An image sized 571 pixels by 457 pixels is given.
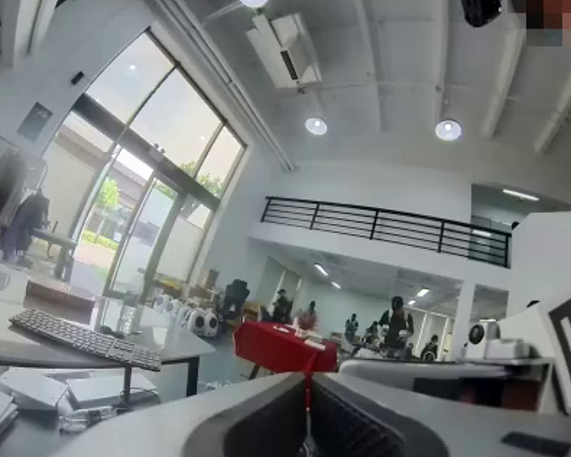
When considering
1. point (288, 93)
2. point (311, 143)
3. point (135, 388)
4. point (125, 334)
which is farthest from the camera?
point (311, 143)

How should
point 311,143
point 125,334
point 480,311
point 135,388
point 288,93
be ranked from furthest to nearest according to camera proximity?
1. point 311,143
2. point 288,93
3. point 480,311
4. point 135,388
5. point 125,334

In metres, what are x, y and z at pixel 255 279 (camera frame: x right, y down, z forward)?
(-0.792, 1.305, 5.472)

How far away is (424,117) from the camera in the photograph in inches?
160.94

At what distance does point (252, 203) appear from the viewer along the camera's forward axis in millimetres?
5332

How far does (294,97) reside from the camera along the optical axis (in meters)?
4.845

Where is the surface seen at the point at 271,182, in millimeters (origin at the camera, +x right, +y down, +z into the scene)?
(-386, -1212, 5823)

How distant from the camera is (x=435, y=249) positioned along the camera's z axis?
3.656m

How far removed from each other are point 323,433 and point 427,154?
580.4 cm

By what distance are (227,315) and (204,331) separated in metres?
0.826

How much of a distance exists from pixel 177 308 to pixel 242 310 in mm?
1396

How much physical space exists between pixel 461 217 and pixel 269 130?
14.898 ft

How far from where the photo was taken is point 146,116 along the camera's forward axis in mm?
3388

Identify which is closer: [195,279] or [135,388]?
[135,388]

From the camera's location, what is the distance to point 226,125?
16.046 feet

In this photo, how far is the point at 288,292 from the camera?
5751 mm

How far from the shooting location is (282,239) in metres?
5.041

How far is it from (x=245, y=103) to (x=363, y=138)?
9.689ft

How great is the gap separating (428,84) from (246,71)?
3585 millimetres

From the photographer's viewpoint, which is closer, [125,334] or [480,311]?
[125,334]

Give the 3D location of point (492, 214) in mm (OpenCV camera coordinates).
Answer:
(4431, -466, 3605)

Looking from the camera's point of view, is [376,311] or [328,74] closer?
[328,74]

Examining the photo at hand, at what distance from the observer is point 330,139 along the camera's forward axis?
221.52 inches
